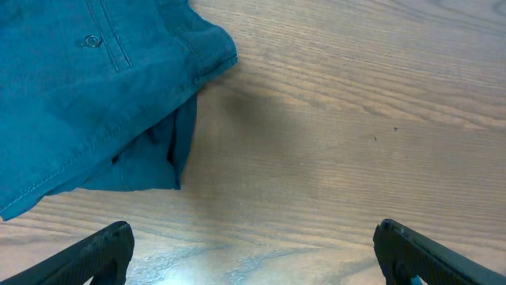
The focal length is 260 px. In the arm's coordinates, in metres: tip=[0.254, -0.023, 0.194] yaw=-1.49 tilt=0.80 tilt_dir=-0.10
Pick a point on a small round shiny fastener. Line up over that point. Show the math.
Small round shiny fastener: pixel (92, 39)
Spot straight below the gripper: (220, 232)
Offset right in the image ~ -0.142 m
Offset up in the image ~ 0.181 m
Image right, in the arm's axes = (cos(yaw), sin(yaw)) = (cos(-1.49), sin(-1.49)) = (0.081, -0.997)
Image up, in the arm's axes = (-sin(yaw), cos(yaw)) = (0.997, 0.081)
Move = offset right * image right + offset up * image up = -0.142 * (0.081, -0.997) + 0.181 * (0.997, 0.081) = (0.169, 0.156) m
New position = tip + move = (0.254, -0.023) + (0.169, 0.156) = (0.423, 0.133) m
Distance to move = sqrt(0.169**2 + 0.156**2) = 0.230 m
Lined up before the move (within 0.02 m)? 0.230 >= 0.02, so no
